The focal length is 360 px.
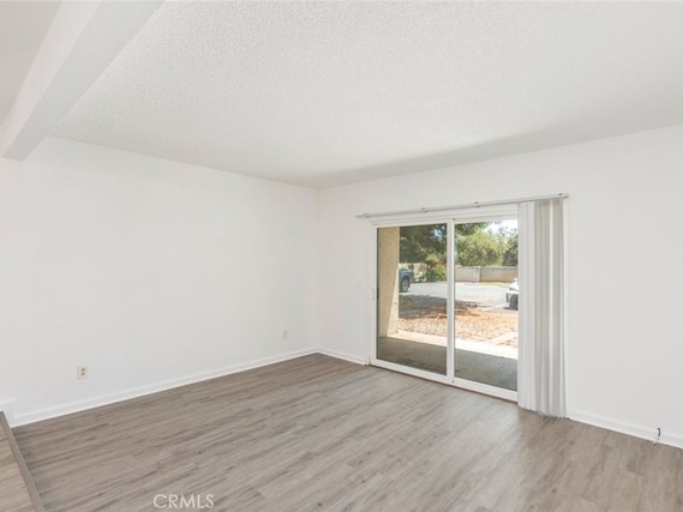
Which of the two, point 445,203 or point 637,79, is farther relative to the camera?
point 445,203

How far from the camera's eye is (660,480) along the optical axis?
2356mm

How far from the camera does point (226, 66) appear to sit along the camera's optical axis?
2046 mm

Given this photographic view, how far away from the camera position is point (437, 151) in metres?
3.59

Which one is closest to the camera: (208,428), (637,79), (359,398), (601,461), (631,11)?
(631,11)

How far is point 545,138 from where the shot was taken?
3147 millimetres

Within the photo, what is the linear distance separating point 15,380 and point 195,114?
279 centimetres

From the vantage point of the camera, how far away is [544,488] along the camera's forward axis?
2291 mm

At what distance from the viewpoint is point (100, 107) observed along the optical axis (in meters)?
2.69

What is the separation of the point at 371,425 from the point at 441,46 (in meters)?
2.94

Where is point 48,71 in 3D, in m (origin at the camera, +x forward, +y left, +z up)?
(1.83, 1.45, 0.91)

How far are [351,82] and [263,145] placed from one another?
5.01 ft

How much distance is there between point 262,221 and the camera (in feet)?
16.5

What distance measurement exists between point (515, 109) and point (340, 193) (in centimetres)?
316

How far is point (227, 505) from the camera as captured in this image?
2182mm

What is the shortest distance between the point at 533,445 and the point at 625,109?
8.65ft

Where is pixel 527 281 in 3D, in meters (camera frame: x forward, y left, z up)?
(3.53, -1.87, -0.25)

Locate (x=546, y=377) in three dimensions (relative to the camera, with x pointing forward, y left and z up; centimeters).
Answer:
(336, -196, -116)

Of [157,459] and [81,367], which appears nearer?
[157,459]

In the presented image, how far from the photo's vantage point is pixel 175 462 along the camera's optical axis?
8.65 ft

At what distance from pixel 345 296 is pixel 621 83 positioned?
399 centimetres

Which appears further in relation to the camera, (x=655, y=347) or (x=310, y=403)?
(x=310, y=403)

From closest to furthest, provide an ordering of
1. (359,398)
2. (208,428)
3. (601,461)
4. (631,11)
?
(631,11)
(601,461)
(208,428)
(359,398)
